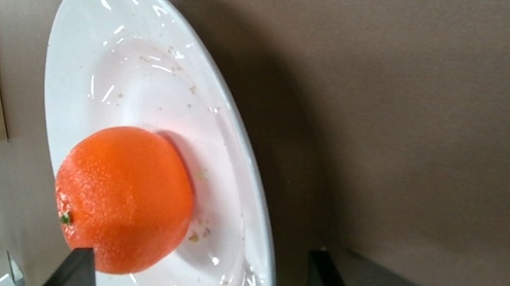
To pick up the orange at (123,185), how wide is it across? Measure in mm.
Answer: 66 mm
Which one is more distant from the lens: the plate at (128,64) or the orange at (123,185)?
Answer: The plate
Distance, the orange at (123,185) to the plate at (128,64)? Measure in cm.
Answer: 7.7 cm
